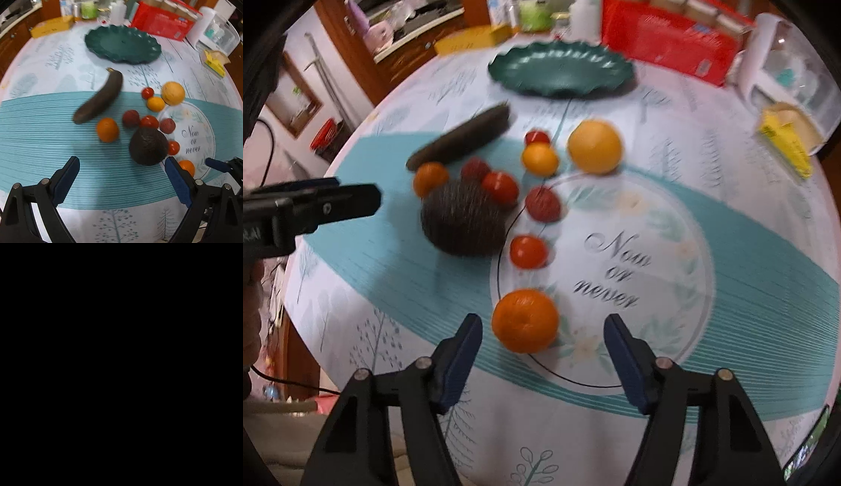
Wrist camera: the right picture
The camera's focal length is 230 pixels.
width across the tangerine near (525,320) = 1.8in
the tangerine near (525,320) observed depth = 5.5in
